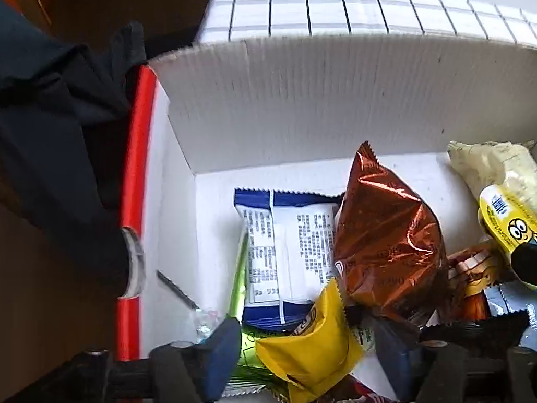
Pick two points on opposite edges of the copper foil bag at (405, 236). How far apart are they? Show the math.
Physical span ≈ 5.6 cm
Edges: (339, 218), (443, 247)
Span in the image = √((443 - 339)² + (247 - 218)²) = 108 px
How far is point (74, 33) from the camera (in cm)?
138.2
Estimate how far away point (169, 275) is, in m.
0.179
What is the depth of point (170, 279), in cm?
18.3
